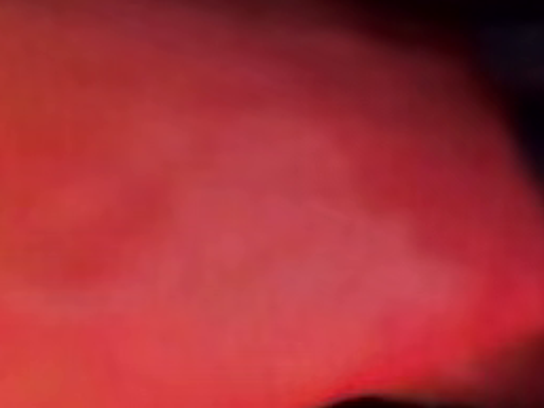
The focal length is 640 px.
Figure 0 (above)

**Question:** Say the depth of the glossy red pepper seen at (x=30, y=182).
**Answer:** 6.7 cm

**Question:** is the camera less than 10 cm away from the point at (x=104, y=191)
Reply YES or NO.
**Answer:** YES

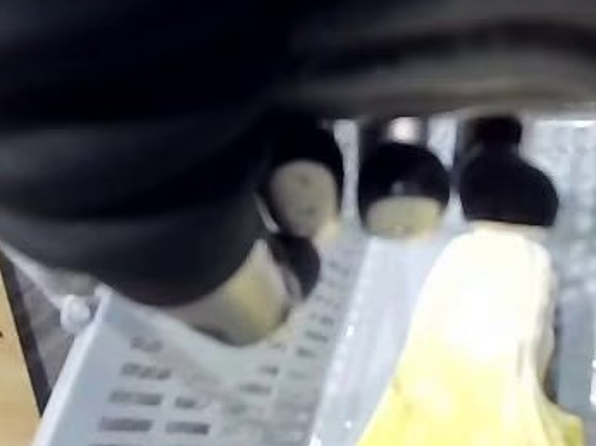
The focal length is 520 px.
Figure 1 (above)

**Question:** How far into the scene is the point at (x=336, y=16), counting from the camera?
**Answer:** 6.2 cm

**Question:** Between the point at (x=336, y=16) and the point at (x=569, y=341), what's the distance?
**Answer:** 27.5 cm

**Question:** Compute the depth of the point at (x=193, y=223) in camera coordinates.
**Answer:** 7.0 cm

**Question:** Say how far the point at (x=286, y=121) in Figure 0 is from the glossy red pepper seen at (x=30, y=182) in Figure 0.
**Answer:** 2.7 cm

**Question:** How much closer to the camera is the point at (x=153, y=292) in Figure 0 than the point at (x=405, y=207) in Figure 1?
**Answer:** 3.1 cm

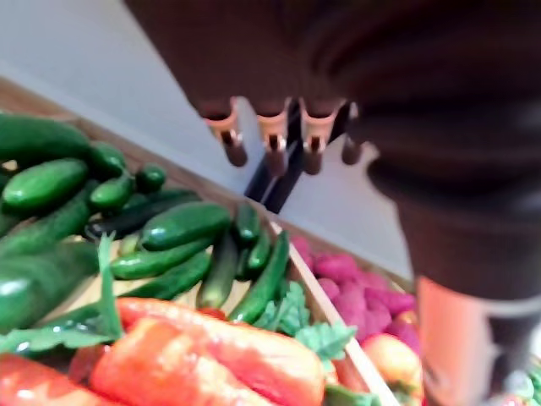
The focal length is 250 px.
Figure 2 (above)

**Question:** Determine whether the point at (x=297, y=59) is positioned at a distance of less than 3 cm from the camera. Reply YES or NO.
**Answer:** NO

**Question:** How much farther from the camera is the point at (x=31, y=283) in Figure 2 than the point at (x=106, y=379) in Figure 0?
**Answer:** 4.3 cm

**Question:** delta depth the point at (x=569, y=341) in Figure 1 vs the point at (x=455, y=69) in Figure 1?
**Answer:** 21.5 cm

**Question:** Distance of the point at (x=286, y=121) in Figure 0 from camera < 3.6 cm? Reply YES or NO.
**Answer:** NO

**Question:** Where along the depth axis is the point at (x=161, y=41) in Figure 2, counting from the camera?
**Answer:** 7.4 cm

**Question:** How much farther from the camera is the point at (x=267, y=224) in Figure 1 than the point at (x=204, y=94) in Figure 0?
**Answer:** 3.1 cm

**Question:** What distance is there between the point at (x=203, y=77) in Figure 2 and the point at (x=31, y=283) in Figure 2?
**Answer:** 11.7 cm

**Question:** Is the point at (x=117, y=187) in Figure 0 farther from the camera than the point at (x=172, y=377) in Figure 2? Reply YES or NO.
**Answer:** NO

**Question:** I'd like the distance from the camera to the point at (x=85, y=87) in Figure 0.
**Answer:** 6.7 cm

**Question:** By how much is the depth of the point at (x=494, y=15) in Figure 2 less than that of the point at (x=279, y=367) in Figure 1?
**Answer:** 28.2 cm

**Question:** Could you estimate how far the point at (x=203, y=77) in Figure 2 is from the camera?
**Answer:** 8.3 cm

